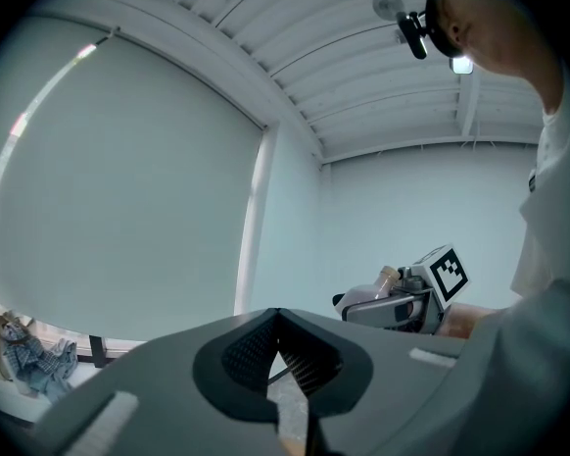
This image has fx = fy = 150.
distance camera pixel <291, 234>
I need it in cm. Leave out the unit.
136.8

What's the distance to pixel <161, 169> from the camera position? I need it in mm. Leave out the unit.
684

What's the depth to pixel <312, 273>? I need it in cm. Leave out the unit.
164.4

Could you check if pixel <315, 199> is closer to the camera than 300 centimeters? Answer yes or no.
Yes.

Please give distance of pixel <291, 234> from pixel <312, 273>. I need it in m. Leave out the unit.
0.593

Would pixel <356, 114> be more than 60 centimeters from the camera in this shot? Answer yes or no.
Yes.

